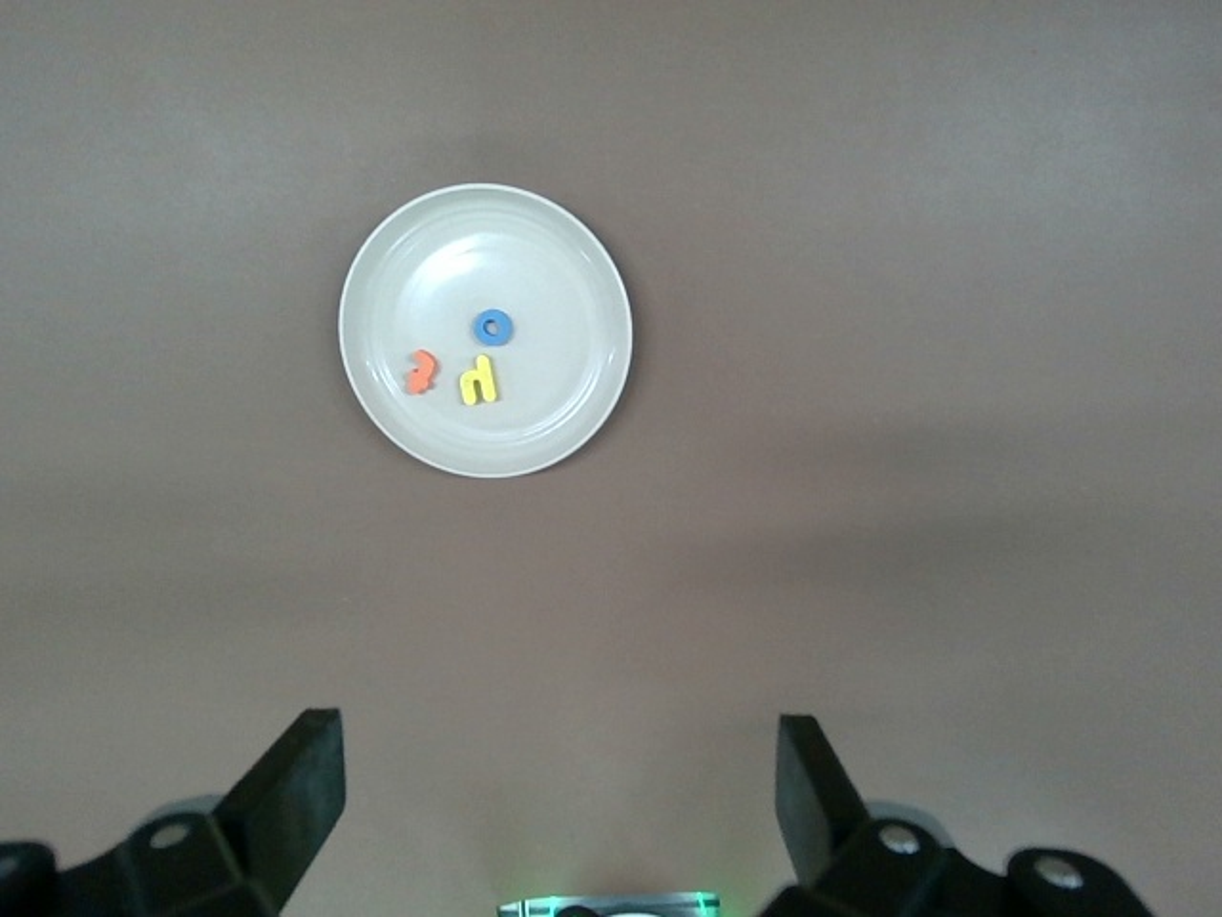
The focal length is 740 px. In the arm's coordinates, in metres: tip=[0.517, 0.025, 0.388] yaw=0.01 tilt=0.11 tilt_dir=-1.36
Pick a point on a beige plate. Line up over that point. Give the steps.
Beige plate: pixel (547, 289)
Spot straight below the gripper: (584, 430)
Error right in the picture ≈ -0.024 m
Error up in the picture ≈ 0.098 m
Picture right, in the arm's axes = (cos(yaw), sin(yaw)) = (cos(0.01), sin(0.01)) = (1.000, 0.010)
Picture up, in the arm's axes = (-sin(yaw), cos(yaw)) = (-0.010, 1.000)
Move = error right · picture right + error up · picture up = -0.024 · (1.000, 0.010) + 0.098 · (-0.010, 1.000) = (-0.025, 0.098) m
Goal = tip + move = (0.517, 0.025) + (-0.025, 0.098) = (0.492, 0.123) m
Distance to move = √((-0.025)² + 0.098²) = 0.101 m
Lined up already (within 0.02 m)? 0.101 ≥ 0.02, so no
